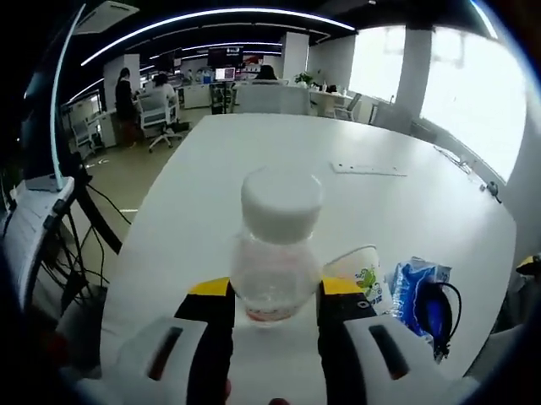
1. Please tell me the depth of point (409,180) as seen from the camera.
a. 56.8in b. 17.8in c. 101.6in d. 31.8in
b
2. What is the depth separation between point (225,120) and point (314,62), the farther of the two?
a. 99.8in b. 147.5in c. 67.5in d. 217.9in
b
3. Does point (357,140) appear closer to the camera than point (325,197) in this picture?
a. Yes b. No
b
